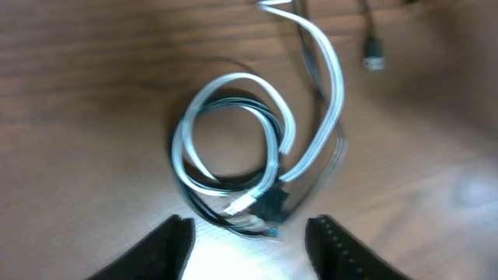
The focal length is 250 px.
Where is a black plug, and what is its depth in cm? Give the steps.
Position in the image: (374, 61)
Opposite edges: (374, 36), (374, 70)
Size in the image = 70 - 36 = 34 px
Real size ≈ 3.6 cm
Depth = focal length * real size / size in the image = 250 * 3.6 / 34 = 26.5 cm
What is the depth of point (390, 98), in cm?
27.6
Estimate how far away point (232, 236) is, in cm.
21.9
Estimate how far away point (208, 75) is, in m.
0.218
